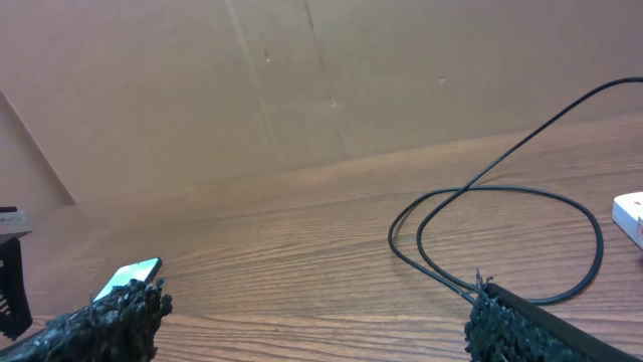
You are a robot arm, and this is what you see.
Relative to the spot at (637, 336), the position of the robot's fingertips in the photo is higher.
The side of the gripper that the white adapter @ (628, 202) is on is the right.
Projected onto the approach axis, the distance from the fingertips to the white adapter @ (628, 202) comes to 8in.
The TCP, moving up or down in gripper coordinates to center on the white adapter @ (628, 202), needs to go 3in down.
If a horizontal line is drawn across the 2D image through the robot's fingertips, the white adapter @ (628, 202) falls above it.
